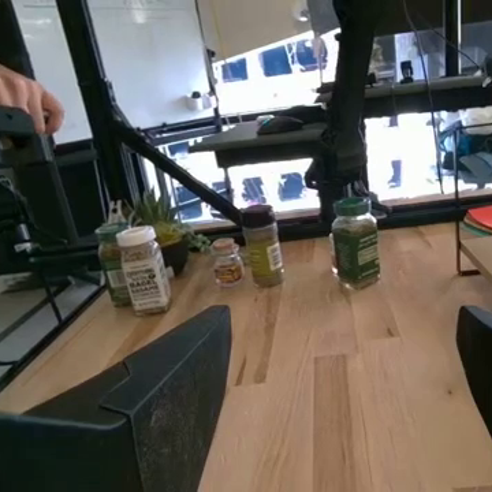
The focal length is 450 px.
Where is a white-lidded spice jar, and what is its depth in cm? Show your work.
Pixel: (142, 267)
Edges: (133, 229), (155, 312)
Size in pixels = sqrt((155 - 133)^2 + (312 - 229)^2) = 86 px
Actual size ≈ 11.0 cm
Distance from the camera = focal length * actual size / size in pixels = 450 * 11.0 / 86 = 57.6 cm
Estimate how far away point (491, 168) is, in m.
3.040
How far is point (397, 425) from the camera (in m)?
0.331
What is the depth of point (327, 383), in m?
0.388
